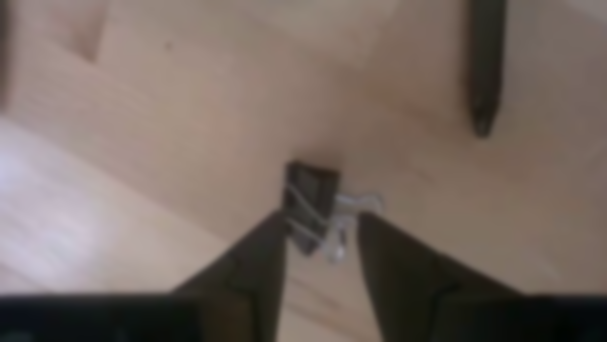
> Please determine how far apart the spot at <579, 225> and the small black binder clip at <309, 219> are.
3.8 inches
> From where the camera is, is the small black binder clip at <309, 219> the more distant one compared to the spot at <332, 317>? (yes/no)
no
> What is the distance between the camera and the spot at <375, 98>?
4.6 inches
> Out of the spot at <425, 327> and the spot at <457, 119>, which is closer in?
the spot at <425, 327>
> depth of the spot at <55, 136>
6.1 inches
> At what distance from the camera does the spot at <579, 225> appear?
4.5 inches
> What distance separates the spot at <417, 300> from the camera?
2.8 inches
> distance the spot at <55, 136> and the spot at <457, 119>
7.1 inches
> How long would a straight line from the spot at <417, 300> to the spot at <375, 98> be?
2.8 inches
